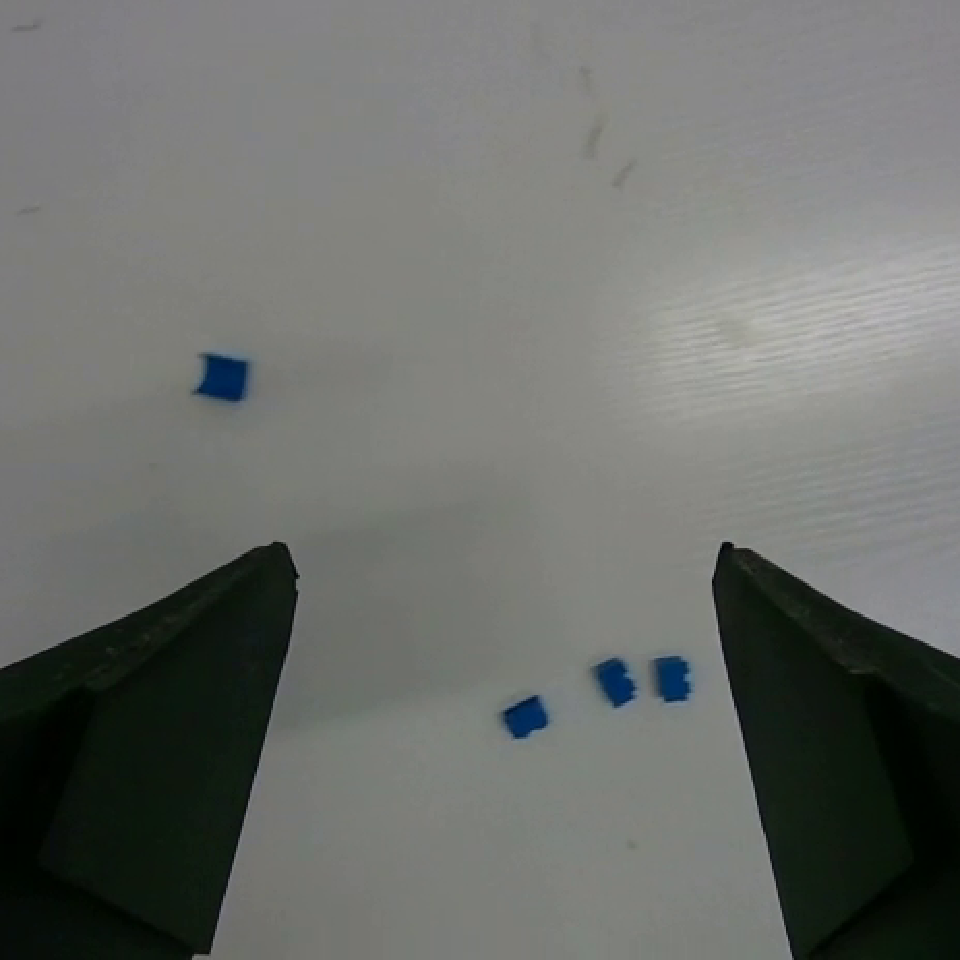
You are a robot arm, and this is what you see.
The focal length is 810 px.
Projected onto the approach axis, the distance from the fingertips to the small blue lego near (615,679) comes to 5.5 cm.
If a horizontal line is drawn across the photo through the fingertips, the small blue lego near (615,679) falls below it.
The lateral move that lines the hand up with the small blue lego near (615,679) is 3.7 cm to the right.
